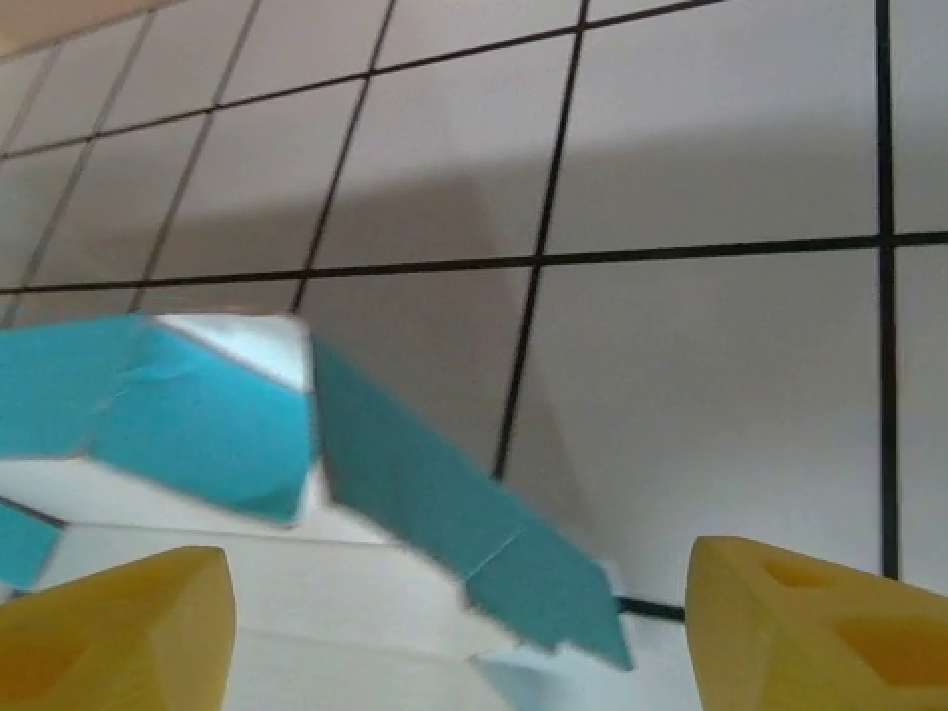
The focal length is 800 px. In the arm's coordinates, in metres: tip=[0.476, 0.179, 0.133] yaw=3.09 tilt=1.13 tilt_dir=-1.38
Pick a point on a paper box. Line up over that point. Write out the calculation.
Paper box: at (29, 458)
Where the gripper would land: (699, 704)
Offset right in the picture ≈ -0.067 m
Offset up in the picture ≈ 0.025 m
Picture right, in the arm's axes = (cos(yaw), sin(yaw)) = (cos(3.09), sin(3.09)) = (-0.999, 0.052)
Picture up, in the arm's axes = (-sin(yaw), cos(yaw)) = (-0.052, -0.999)
Move = offset right × picture right + offset up × picture up = -0.067 × (-0.999, 0.052) + 0.025 × (-0.052, -0.999) = (0.066, -0.028) m
Goal = tip + move = (0.476, 0.179) + (0.066, -0.028) = (0.542, 0.151) m
Distance to move = √(0.066² + (-0.028)²) = 0.072 m
Already lined up (within 0.02 m)? 0.072 ≥ 0.02, so no
